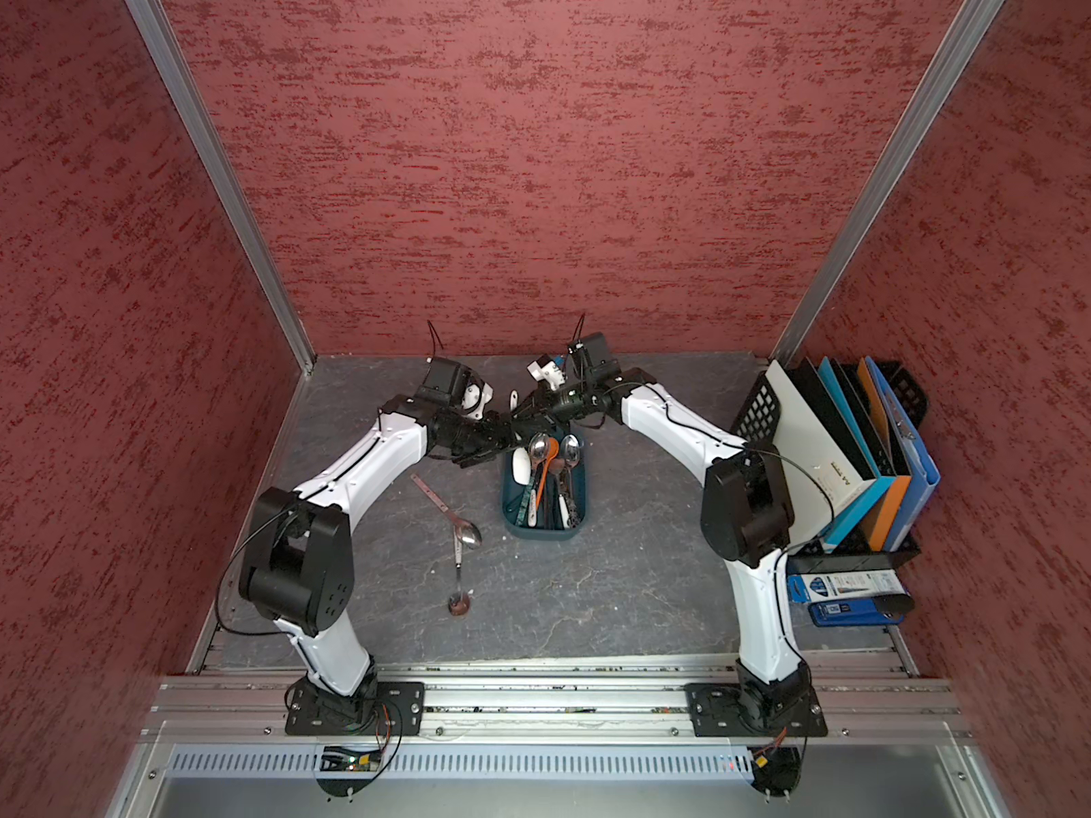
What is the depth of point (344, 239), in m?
1.012
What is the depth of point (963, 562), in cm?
75.3
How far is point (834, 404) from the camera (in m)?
0.746
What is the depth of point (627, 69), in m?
0.770
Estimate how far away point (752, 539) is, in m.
0.572
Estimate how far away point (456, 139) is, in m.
0.856
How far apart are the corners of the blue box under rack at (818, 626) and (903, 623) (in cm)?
15.3
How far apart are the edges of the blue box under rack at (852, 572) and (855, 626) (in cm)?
9.0
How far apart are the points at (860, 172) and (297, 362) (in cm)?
127.1
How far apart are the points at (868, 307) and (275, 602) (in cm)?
110.6
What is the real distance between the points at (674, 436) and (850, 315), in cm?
65.6
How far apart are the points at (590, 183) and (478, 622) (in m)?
0.810
